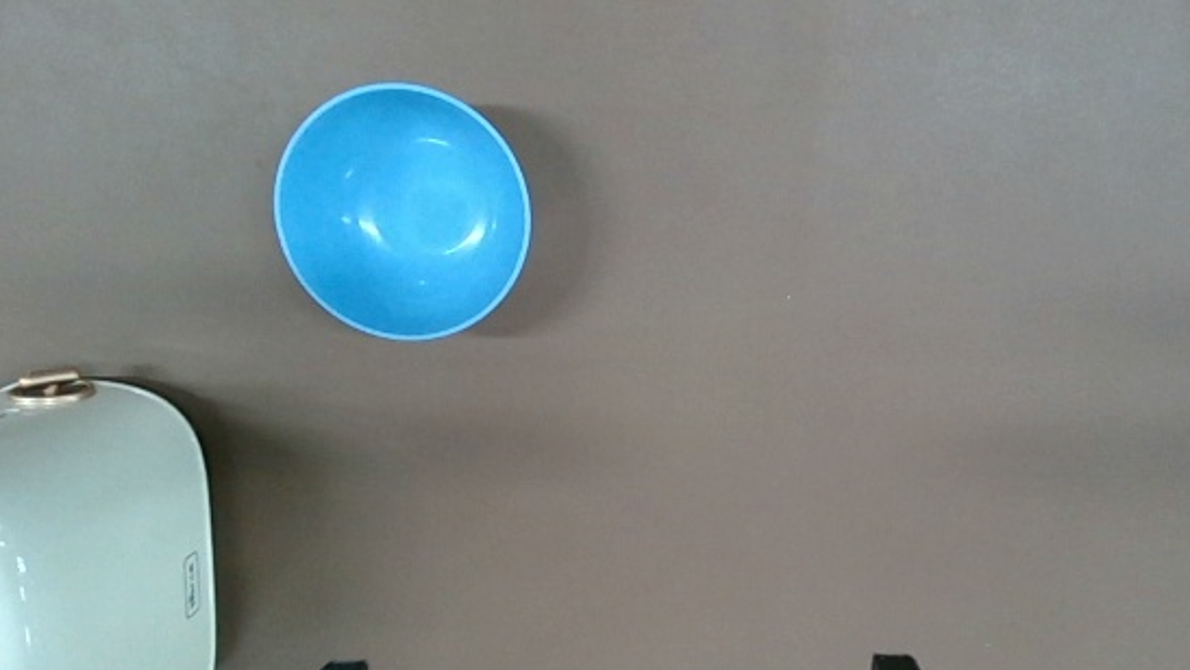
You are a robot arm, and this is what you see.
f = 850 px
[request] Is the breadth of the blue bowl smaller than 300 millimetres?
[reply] yep
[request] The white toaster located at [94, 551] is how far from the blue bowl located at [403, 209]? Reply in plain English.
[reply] The estimated distance from the white toaster located at [94, 551] to the blue bowl located at [403, 209] is 237 millimetres.
